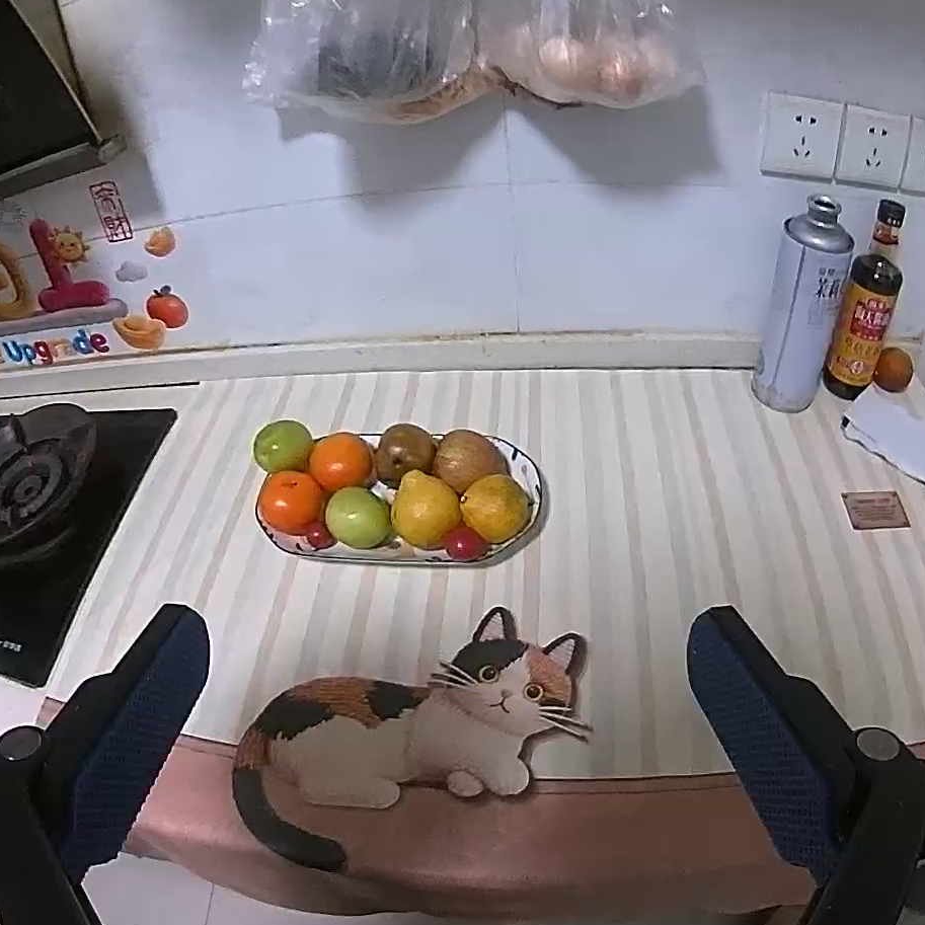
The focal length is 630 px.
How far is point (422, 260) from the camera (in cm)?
67.9
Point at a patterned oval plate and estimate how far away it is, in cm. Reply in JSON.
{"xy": [401, 555], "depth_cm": 55.9}
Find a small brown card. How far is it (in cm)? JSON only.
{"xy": [874, 510], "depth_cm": 53.4}
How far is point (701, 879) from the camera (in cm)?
33.4
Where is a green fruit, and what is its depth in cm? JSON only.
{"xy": [357, 515], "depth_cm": 54.6}
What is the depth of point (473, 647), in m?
0.498
